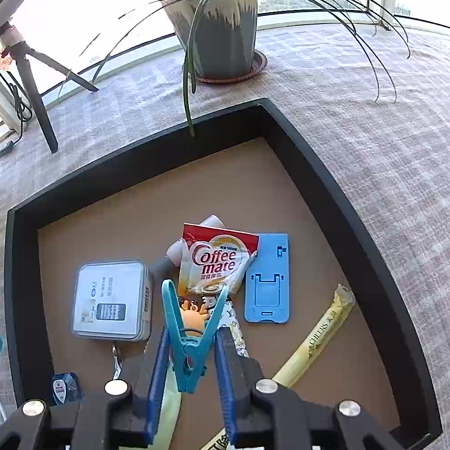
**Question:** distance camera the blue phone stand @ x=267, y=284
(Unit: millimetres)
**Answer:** 221 millimetres.

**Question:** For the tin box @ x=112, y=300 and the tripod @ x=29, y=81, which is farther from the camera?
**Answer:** The tripod is deeper.

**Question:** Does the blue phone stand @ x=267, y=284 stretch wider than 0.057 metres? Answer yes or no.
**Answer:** No

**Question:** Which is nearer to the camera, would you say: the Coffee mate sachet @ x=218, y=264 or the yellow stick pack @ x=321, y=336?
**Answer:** The nearer one is the yellow stick pack.

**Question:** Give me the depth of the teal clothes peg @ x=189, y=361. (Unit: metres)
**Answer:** That's 0.119 metres.

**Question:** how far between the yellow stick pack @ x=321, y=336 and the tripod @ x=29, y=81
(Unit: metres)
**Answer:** Estimated: 0.472 metres.

